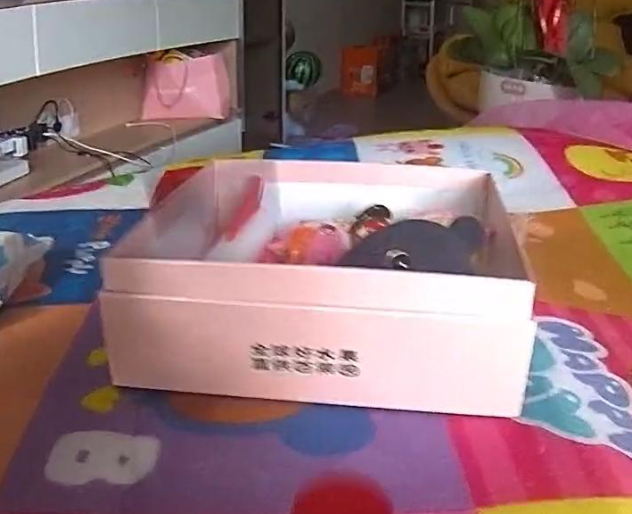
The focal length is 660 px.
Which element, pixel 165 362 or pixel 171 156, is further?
pixel 171 156

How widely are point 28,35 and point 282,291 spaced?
158.9 centimetres

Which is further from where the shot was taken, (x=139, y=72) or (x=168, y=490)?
(x=139, y=72)

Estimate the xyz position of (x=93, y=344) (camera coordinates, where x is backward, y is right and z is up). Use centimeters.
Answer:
(-36.6, -12.9, -4.7)

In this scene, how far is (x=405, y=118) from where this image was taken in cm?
367.0

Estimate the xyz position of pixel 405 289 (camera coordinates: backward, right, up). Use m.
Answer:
(-0.282, 0.038, -0.014)

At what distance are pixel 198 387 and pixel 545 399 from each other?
0.172 meters

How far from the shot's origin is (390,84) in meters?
4.807

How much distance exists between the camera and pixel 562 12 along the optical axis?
4.148 feet

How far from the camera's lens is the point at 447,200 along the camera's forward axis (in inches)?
18.01

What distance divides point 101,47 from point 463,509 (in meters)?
1.898

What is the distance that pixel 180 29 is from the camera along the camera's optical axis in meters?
2.207

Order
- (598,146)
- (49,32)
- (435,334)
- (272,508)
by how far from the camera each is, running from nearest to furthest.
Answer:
(272,508) → (435,334) → (598,146) → (49,32)

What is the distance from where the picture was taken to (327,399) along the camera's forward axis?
1.000 ft

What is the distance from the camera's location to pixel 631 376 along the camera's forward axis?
353 millimetres

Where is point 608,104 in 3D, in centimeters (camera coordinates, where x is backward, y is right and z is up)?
(-90.7, 42.7, 24.1)

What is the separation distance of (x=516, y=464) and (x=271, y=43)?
2.796 meters

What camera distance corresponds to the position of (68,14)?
1675mm

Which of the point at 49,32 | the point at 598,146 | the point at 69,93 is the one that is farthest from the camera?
the point at 69,93

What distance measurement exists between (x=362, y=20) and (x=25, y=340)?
15.810 ft

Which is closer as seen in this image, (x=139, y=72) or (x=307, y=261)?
(x=307, y=261)

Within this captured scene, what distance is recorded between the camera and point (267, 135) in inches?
114.88

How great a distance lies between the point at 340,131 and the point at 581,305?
9.513 feet
